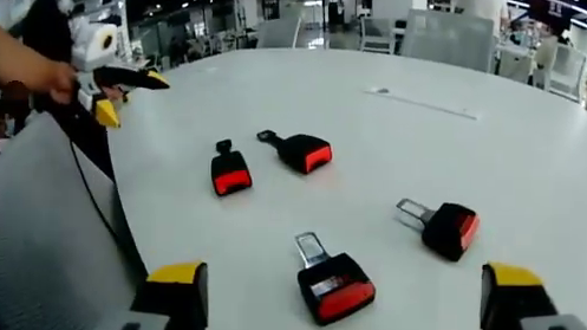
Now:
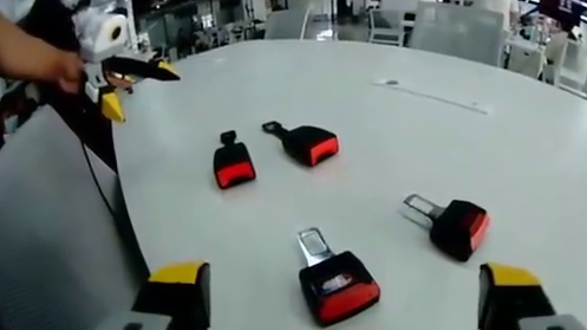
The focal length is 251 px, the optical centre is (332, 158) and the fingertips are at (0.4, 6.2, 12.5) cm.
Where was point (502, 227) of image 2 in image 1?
[491, 228]
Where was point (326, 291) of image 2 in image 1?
[323, 291]
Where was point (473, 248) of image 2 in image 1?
[463, 249]
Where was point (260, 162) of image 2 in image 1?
[256, 170]
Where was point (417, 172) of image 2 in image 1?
[409, 177]
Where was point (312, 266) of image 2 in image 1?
[309, 268]
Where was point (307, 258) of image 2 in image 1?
[305, 260]
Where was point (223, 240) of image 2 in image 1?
[222, 245]
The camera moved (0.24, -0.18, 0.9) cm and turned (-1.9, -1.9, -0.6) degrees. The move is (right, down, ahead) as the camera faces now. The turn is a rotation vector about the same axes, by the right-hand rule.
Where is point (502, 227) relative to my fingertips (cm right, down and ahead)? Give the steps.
Match in image 1: (491, 228)
Lens distortion: too large to triangulate
Estimated depth ≈ 21.3 cm
Right of the camera ≈ 17.9 cm
Down from the camera ≈ 7.3 cm
Offset = (right, down, depth) - fingertips = (17.9, 7.3, 21.3) - (0.4, 6.2, 12.5) = (17.5, 1.1, 8.8) cm
Between the fingers? no
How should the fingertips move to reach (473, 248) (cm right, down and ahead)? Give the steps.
Match in image 1: (463, 249)
Lens distortion: too large to triangulate
Estimated depth ≈ 18.0 cm
Right of the camera ≈ 12.0 cm
Down from the camera ≈ 7.7 cm
Offset = (right, down, depth) - fingertips = (12.0, 7.7, 18.0) - (0.4, 6.2, 12.5) = (11.6, 1.5, 5.5) cm
Between the fingers? no
